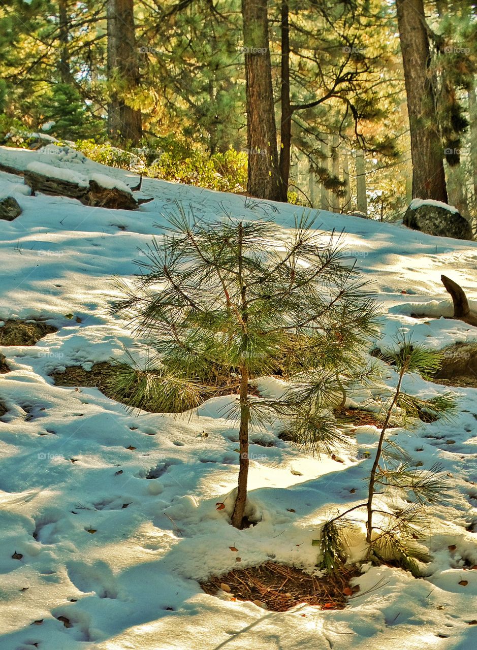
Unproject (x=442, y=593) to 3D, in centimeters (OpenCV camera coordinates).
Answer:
(92, 122, 261)

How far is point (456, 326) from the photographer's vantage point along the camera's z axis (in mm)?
5531

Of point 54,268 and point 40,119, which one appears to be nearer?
point 54,268

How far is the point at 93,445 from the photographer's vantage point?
3.53 m

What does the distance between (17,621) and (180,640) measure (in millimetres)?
632

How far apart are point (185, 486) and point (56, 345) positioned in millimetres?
1951

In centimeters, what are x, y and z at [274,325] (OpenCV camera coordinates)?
(18, 0, 285)

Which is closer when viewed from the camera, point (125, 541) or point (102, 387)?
point (125, 541)

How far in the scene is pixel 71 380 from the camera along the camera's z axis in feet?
13.9

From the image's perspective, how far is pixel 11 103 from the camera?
1550 centimetres

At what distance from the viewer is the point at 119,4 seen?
12.7 meters

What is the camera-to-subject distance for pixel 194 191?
10195 mm

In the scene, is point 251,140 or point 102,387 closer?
point 102,387

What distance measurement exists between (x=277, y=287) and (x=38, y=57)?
47.1 feet

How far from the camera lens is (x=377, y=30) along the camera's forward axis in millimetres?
13789

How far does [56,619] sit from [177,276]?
159 centimetres

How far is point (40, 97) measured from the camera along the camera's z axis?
16.6m

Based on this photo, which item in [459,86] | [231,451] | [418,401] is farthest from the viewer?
[459,86]

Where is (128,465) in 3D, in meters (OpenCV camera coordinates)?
(-0.64, 0.83, 3.38)

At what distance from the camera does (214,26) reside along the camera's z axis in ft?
41.8

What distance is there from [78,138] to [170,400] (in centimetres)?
1396

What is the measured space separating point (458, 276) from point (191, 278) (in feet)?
17.1

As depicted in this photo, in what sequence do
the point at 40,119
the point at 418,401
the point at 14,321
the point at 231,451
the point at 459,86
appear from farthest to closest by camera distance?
the point at 40,119 → the point at 459,86 → the point at 14,321 → the point at 231,451 → the point at 418,401
